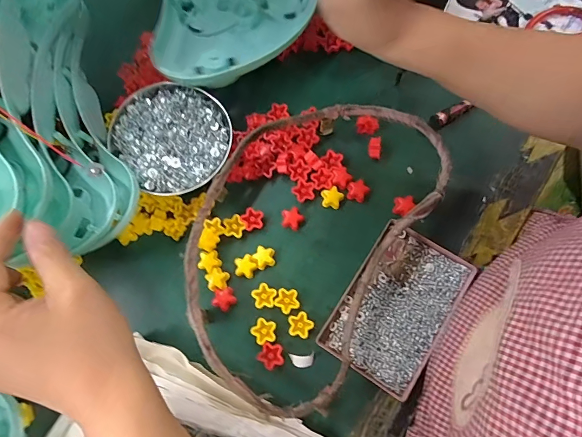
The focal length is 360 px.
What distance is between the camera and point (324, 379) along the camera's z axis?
38.8cm

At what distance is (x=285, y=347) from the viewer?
390mm

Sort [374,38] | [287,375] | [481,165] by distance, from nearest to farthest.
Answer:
[374,38] < [287,375] < [481,165]

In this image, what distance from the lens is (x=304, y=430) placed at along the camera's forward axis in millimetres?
364

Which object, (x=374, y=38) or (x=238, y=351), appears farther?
(x=238, y=351)

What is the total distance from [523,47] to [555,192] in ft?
3.113

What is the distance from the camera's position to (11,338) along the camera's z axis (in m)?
0.174

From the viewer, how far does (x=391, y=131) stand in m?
0.437

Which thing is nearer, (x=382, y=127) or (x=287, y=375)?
(x=287, y=375)

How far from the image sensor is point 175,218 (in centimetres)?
41.4

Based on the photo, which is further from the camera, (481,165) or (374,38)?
(481,165)

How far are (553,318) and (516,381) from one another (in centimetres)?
4.1

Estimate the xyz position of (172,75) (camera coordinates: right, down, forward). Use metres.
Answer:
(-0.131, -0.158, 0.397)

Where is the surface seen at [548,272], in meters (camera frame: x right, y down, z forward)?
(0.162, 0.034, 0.227)

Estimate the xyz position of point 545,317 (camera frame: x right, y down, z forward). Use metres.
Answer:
(0.145, 0.056, 0.206)

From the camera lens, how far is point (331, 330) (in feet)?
1.280

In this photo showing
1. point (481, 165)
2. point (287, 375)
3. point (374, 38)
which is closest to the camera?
point (374, 38)

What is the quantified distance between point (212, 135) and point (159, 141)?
0.059 metres

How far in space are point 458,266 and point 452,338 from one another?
98mm

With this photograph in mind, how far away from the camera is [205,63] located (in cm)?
42.1

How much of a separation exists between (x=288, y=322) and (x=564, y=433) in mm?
257

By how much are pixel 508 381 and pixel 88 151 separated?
17.06 inches

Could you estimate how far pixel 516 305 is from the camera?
23.2 centimetres
